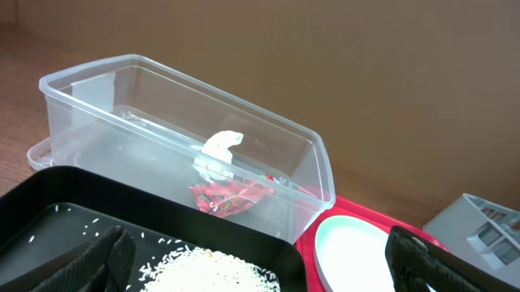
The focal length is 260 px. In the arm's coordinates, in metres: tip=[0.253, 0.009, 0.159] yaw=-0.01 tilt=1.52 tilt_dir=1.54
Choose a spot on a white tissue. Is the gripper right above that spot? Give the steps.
White tissue: pixel (224, 139)
Going straight down, the gripper lands: below the image
Gap right in the image ≈ -0.009 m
Gap up in the image ≈ 0.269 m
Image right, in the arm's axes = (cos(yaw), sin(yaw)) = (cos(-0.01), sin(-0.01)) = (1.000, -0.010)
Image up, in the arm's axes = (-sin(yaw), cos(yaw)) = (0.010, 1.000)
Move = gap right · image right + gap up · image up = -0.009 · (1.000, -0.010) + 0.269 · (0.010, 1.000) = (-0.006, 0.269) m
Goal = tip + move = (0.253, 0.009) + (-0.006, 0.269) = (0.247, 0.278) m
Distance to move = √((-0.006)² + 0.269²) = 0.269 m
Lined up (within 0.02 m)? 0.269 ≥ 0.02, so no
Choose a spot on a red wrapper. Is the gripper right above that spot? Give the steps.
Red wrapper: pixel (223, 199)
Going straight down, the gripper lands: below the image
Gap right in the image ≈ 0.007 m
Gap up in the image ≈ 0.148 m
Image right, in the arm's axes = (cos(yaw), sin(yaw)) = (cos(-0.01), sin(-0.01)) = (1.000, -0.010)
Image up, in the arm's axes = (-sin(yaw), cos(yaw)) = (0.010, 1.000)
Move = gap right · image right + gap up · image up = 0.007 · (1.000, -0.010) + 0.148 · (0.010, 1.000) = (0.008, 0.148) m
Goal = tip + move = (0.253, 0.009) + (0.008, 0.148) = (0.261, 0.157) m
Distance to move = √(0.008² + 0.148²) = 0.148 m
Lined up (within 0.02 m)? 0.148 ≥ 0.02, so no
